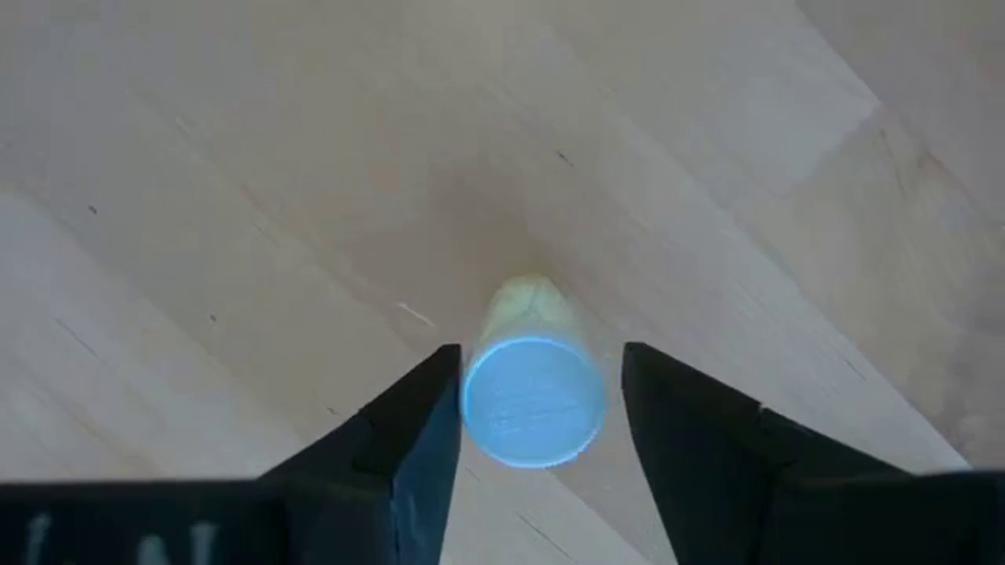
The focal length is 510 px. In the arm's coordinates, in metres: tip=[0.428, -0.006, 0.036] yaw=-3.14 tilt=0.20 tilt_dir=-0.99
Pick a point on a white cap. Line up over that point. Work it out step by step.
White cap: pixel (533, 397)
Spot straight below the gripper: (551, 365)
Offset right in the picture: about -0.002 m
Offset up in the picture: about 0.002 m
Picture right, in the arm's axes = (cos(yaw), sin(yaw)) = (cos(-3.14), sin(-3.14)) = (-1.000, -0.002)
Picture up, in the arm's axes = (-sin(yaw), cos(yaw)) = (0.002, -1.000)
Move = offset right * picture right + offset up * picture up = -0.002 * (-1.000, -0.002) + 0.002 * (0.002, -1.000) = (0.002, -0.002) m
Goal = tip + move = (0.428, -0.006) + (0.002, -0.002) = (0.430, -0.008) m
Distance to move = sqrt(0.002^2 + (-0.002)^2) = 0.003 m
Lined up before moving (within 0.02 m)? 0.003 < 0.02, so yes
